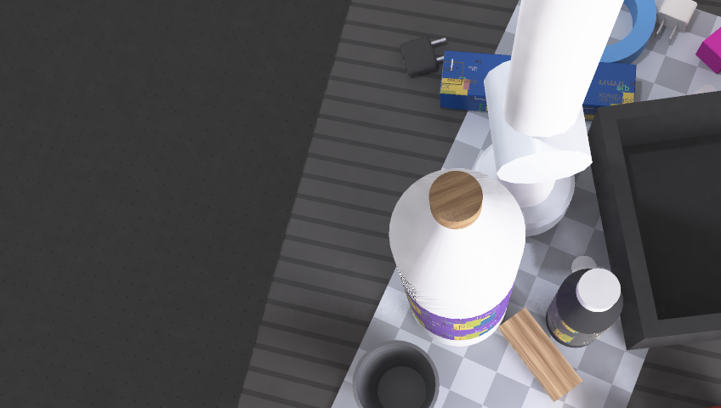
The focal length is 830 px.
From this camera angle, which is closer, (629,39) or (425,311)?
(425,311)

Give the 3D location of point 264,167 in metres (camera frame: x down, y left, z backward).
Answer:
(-0.075, 0.193, -1.683)

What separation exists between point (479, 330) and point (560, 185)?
0.161m

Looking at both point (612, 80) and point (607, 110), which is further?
point (612, 80)

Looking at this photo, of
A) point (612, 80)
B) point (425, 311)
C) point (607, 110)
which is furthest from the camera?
point (612, 80)

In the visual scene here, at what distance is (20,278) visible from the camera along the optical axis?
1.675 m

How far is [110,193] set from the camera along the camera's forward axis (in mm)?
1706

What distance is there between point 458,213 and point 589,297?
0.190m

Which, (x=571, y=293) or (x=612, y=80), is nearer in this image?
(x=571, y=293)

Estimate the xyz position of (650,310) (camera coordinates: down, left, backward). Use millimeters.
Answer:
(85, -231, -665)

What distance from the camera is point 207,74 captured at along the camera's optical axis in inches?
69.28

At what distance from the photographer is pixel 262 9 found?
1790 millimetres

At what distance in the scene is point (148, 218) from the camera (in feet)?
5.512

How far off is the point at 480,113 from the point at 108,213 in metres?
1.089

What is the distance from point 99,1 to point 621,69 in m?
1.389

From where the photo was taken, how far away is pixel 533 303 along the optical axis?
0.752 meters

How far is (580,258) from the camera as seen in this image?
75.7cm

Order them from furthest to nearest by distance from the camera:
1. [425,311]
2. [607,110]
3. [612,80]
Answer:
[612,80]
[607,110]
[425,311]

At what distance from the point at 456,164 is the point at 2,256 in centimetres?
122.0

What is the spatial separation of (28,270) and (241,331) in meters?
0.461

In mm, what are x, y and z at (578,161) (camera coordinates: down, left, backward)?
(-31, -157, -601)

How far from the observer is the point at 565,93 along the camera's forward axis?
1.679 feet

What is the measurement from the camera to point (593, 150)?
763 millimetres
